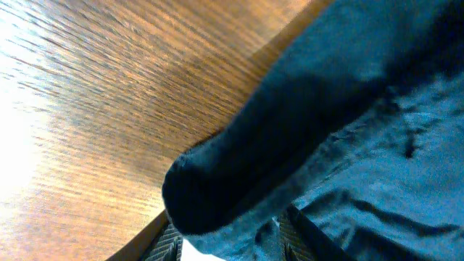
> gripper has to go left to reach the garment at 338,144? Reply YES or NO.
NO
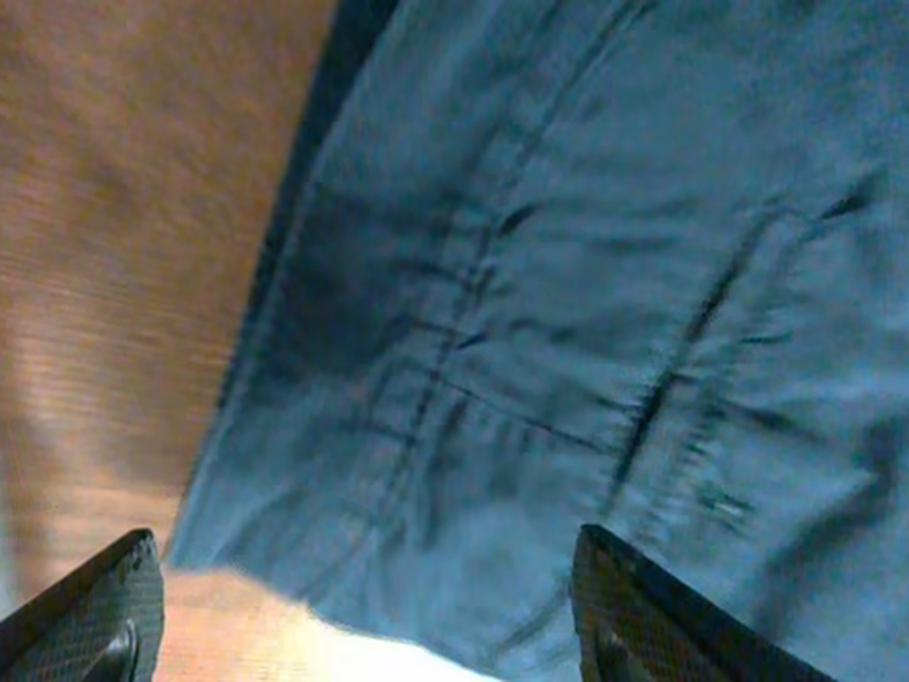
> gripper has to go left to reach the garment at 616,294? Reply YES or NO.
NO
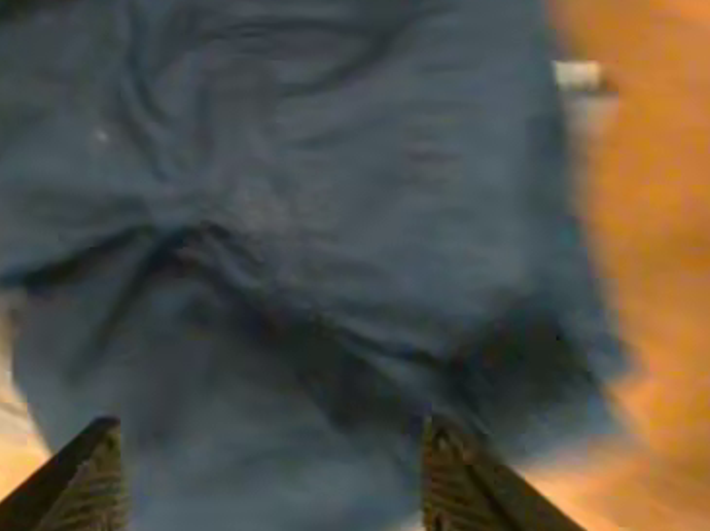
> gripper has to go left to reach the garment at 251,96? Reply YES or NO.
YES
